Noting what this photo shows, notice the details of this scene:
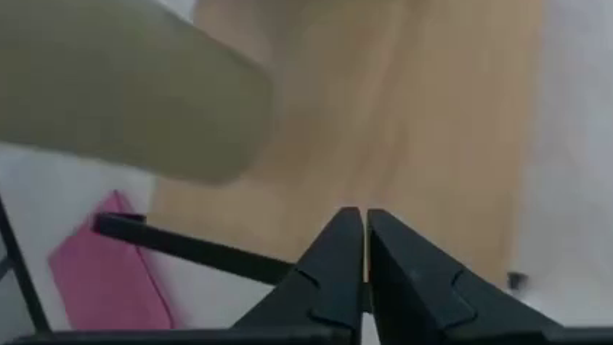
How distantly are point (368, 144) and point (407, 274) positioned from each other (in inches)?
5.79

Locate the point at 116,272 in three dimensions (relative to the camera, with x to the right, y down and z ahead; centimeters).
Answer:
(-18.4, 9.7, 47.2)

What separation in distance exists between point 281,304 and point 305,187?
16.6cm

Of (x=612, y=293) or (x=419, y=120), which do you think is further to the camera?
(x=612, y=293)

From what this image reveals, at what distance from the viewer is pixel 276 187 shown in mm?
237

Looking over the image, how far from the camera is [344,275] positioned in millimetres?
73

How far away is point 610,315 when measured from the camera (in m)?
0.288

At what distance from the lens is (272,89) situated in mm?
245

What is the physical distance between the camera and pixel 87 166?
526 mm

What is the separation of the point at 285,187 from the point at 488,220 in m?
0.097

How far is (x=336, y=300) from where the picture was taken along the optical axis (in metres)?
0.065

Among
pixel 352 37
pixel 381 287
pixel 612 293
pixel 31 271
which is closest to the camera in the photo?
pixel 381 287

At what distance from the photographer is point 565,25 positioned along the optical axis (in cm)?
32.0

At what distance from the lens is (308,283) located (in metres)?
0.070

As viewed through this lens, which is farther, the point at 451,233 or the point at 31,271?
the point at 31,271

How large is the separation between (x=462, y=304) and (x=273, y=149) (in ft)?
0.602

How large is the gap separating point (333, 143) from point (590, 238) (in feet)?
0.636

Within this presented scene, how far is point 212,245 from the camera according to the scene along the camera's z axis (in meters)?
0.253

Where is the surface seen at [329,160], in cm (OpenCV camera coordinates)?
(1.1, -0.6, 22.7)

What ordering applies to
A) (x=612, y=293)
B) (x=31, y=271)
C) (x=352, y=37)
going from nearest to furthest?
(x=352, y=37) → (x=612, y=293) → (x=31, y=271)

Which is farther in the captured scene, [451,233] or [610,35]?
[610,35]

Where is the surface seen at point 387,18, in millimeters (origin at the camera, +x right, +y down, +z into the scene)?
(39, -74, 221)

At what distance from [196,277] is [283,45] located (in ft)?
0.872
